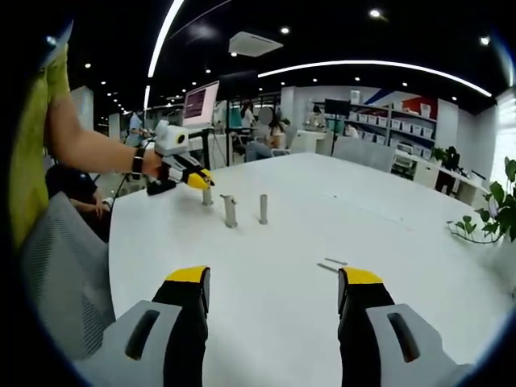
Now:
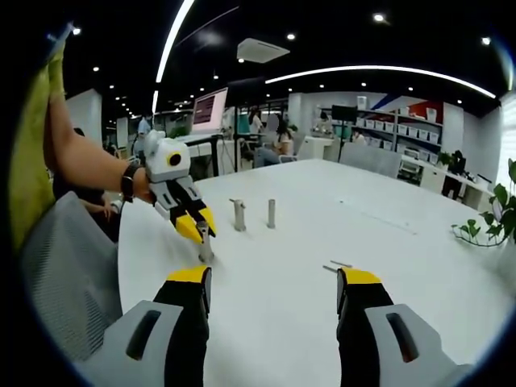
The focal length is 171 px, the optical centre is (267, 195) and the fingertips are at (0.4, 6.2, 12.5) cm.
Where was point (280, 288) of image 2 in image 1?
[275, 287]
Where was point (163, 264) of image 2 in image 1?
[155, 262]
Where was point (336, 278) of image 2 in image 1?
[337, 277]
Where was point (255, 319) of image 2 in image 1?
[251, 320]
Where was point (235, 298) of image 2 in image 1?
[229, 298]
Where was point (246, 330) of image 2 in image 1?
[242, 331]
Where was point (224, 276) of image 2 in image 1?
[218, 274]
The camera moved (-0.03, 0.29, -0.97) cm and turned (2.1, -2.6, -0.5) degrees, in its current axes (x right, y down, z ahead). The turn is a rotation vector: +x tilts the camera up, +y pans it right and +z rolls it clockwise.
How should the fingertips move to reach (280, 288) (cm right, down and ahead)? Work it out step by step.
Same point in image 1: (275, 287)
Lens distortion: too large to triangulate
Depth by eye ≈ 21.7 cm
Right of the camera ≈ 1.9 cm
Down from the camera ≈ 13.2 cm
Offset = (right, down, depth) − fingertips = (1.9, 13.2, 21.7) − (0.4, 6.2, 12.5) = (1.5, 7.0, 9.2) cm
Is that point where the fingertips would close? no
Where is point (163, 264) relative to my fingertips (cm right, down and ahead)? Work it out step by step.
Same point in image 1: (155, 262)
Lens distortion: too large to triangulate
Depth by eye ≈ 23.9 cm
Right of the camera ≈ -18.2 cm
Down from the camera ≈ 12.0 cm
Offset = (right, down, depth) − fingertips = (-18.2, 12.0, 23.9) − (0.4, 6.2, 12.5) = (-18.6, 5.8, 11.4) cm
Is that point where the fingertips would close? no
